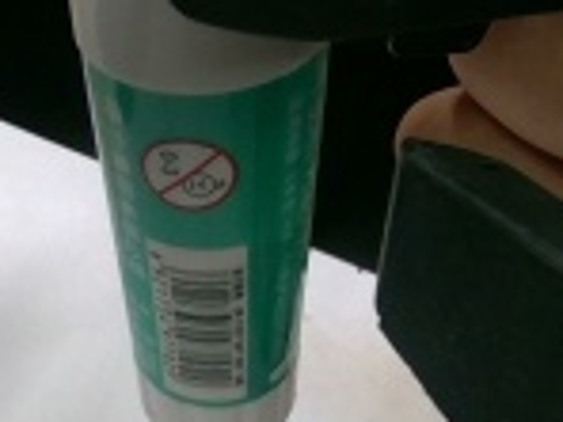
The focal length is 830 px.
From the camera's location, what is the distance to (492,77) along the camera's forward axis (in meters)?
0.15

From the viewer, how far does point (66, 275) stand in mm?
338

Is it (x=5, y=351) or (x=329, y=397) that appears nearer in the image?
(x=5, y=351)

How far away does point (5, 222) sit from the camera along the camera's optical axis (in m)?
0.36

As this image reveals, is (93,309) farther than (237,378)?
Yes

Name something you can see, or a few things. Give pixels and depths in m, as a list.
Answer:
- glue stick (211, 237): 0.096 m

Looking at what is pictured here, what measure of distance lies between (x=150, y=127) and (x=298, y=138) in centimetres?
1.6

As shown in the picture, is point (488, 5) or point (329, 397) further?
point (329, 397)

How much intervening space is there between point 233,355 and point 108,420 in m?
0.18

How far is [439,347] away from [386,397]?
242 millimetres

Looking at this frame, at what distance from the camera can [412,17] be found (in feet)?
0.22

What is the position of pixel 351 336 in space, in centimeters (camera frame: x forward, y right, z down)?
(36.9, 2.8, 5.4)

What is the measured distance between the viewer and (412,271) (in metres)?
0.11

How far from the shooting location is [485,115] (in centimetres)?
16.0

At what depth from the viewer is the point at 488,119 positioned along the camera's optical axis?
0.16 m

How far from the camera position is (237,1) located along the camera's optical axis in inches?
2.48

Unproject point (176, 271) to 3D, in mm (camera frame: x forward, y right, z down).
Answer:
(100, -13, 7)
